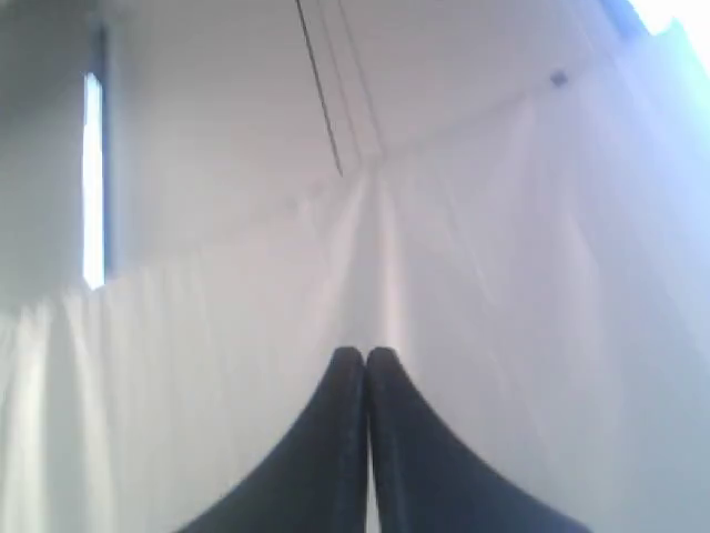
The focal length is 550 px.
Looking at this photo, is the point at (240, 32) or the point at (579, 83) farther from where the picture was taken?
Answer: Given the point at (240, 32) and the point at (579, 83), the farther one from the lens is the point at (240, 32).
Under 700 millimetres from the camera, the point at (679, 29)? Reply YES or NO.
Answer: NO.
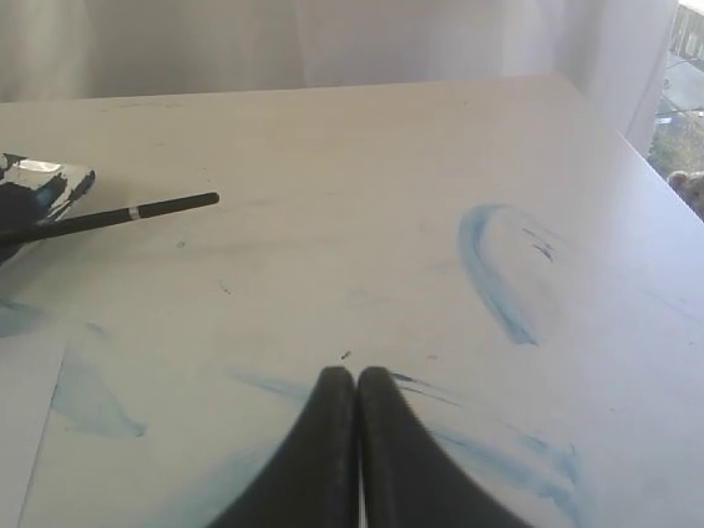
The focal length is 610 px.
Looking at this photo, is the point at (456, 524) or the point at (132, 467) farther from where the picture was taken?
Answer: Given the point at (456, 524) and the point at (132, 467), the farther one from the lens is the point at (132, 467).
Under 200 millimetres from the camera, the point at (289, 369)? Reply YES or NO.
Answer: NO.
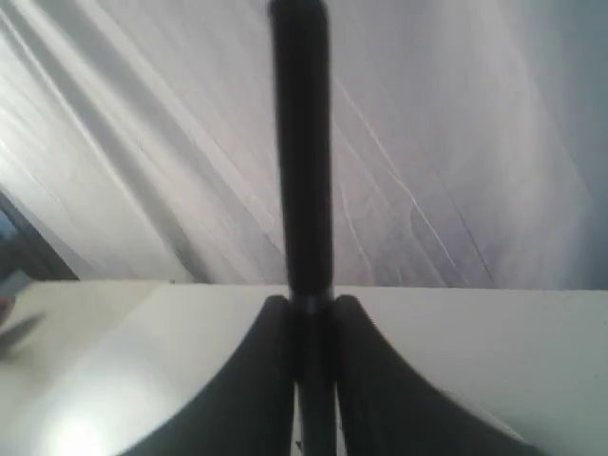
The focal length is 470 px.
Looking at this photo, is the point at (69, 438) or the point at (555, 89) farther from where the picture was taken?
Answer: Given the point at (69, 438) and the point at (555, 89), the farther one from the lens is the point at (69, 438).
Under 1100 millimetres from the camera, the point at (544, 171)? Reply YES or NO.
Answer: YES.
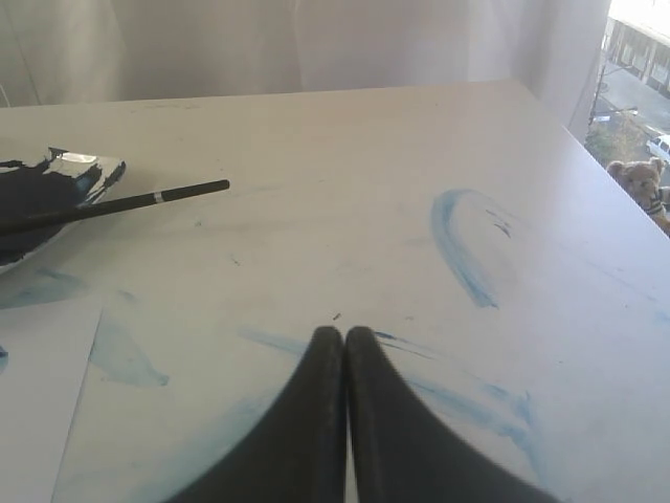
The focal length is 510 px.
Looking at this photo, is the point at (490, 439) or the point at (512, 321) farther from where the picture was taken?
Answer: Given the point at (490, 439) and the point at (512, 321), the farther one from the lens is the point at (512, 321).
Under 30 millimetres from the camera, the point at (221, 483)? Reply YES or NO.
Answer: NO.
